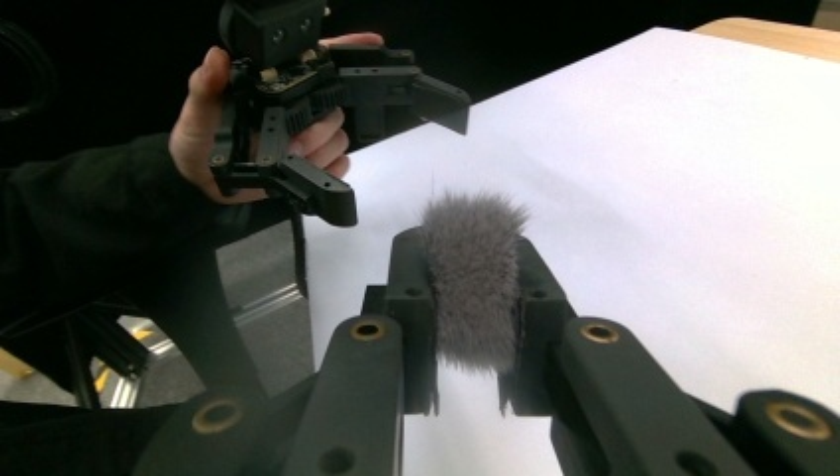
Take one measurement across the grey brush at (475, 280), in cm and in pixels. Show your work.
Actual size ≈ 1.6 cm
Endpoints: (430, 278), (517, 283)
Size in the image = √((517 - 430)² + (283 - 278)²) = 87 px
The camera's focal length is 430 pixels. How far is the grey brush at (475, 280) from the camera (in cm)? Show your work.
Depth = focal length × actual size / size in the image = 430 × 1.6 / 87 = 7.9 cm
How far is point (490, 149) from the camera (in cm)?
44.1
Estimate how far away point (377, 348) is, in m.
0.07
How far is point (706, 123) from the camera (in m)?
0.37
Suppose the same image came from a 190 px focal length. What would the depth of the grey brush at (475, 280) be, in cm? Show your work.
Depth = focal length × actual size / size in the image = 190 × 1.6 / 87 = 3.5 cm
